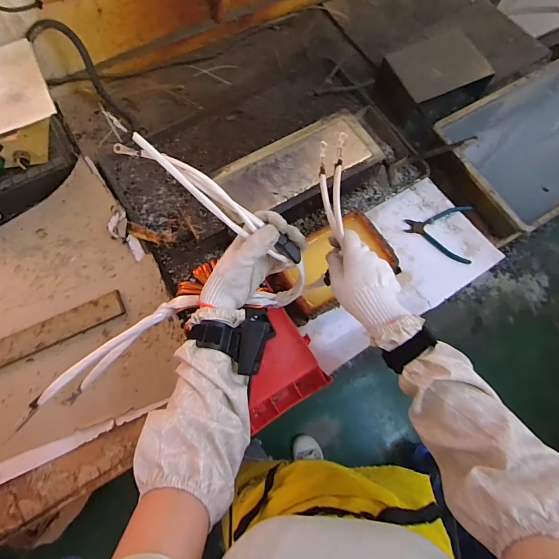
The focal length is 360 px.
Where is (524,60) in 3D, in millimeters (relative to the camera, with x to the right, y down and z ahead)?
(639, -569, 939)

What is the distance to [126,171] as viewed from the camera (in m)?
0.789

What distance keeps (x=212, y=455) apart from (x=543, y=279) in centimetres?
190.0

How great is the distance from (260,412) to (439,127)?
0.685 metres

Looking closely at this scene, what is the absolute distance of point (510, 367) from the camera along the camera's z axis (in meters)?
1.831

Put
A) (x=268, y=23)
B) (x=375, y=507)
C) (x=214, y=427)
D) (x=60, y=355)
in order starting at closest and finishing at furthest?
(x=214, y=427) < (x=375, y=507) < (x=60, y=355) < (x=268, y=23)

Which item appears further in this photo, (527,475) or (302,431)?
(302,431)

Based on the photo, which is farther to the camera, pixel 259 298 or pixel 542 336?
pixel 542 336

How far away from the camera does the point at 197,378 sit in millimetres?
428

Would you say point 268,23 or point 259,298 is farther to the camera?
point 268,23

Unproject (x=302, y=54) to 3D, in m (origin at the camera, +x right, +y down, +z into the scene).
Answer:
(0.058, -0.575, 0.922)

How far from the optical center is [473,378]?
38.3 cm

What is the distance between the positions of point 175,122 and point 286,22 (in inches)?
17.60

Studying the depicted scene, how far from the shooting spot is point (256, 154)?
27.99 inches

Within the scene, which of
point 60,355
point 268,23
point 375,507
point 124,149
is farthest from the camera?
point 268,23

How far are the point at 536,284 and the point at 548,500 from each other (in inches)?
68.66

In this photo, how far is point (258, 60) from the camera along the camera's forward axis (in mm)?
908

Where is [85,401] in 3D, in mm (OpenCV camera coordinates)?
(-355, 223, 661)

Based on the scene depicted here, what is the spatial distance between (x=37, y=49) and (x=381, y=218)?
2.757ft

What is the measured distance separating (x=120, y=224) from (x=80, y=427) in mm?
380

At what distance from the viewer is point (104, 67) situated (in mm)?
851

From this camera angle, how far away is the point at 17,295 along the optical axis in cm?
72.5

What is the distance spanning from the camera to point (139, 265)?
2.351 ft
